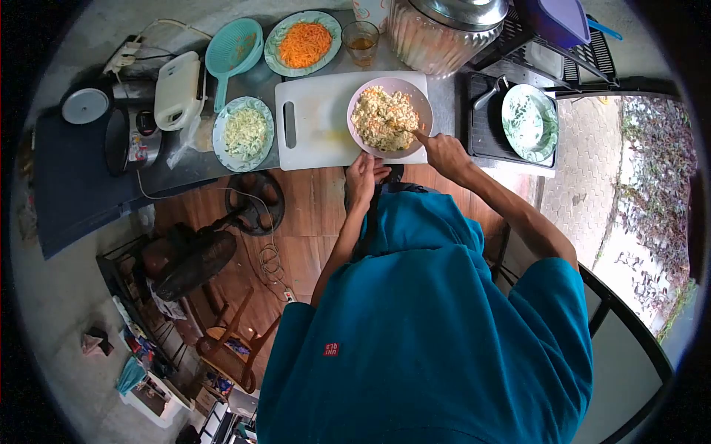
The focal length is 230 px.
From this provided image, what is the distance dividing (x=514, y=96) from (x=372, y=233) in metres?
0.523

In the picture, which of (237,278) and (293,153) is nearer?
(293,153)

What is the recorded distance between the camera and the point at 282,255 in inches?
62.46

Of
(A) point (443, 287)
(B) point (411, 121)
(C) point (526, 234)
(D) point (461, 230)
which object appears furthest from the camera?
(B) point (411, 121)

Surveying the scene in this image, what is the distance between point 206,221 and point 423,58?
1731mm

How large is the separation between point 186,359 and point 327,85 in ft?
10.064

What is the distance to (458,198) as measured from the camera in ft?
4.323

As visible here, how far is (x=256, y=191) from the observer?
138.8cm

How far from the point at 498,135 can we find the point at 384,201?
0.352 metres

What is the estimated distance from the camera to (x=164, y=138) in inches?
21.41

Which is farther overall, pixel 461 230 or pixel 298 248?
pixel 298 248

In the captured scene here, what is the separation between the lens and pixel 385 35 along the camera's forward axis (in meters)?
0.431

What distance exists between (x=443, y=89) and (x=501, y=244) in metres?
1.271

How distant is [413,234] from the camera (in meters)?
0.438

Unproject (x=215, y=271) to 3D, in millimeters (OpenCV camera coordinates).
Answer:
(-656, 214, 887)

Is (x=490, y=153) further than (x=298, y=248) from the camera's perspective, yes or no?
No

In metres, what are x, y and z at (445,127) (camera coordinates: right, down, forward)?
(0.226, -0.254, 0.515)

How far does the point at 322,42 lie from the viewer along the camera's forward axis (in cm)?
44.4

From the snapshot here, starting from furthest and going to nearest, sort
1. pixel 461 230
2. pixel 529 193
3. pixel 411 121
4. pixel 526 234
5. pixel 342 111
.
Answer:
1. pixel 529 193
2. pixel 342 111
3. pixel 411 121
4. pixel 461 230
5. pixel 526 234

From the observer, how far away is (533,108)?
1.395 feet

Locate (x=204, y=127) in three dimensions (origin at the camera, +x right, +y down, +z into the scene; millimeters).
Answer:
(-454, -291, 515)

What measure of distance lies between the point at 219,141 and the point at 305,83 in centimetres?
30.6

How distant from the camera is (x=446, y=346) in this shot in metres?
0.188
